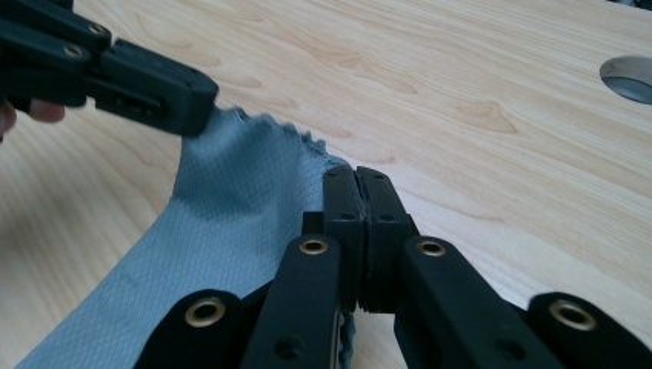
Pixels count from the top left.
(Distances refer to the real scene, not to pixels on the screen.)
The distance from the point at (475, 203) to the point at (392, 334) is 8.1 cm.
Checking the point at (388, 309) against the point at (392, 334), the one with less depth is the point at (388, 309).
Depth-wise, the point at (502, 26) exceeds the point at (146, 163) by 4.5 cm.
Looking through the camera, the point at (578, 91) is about 21.4 cm away.
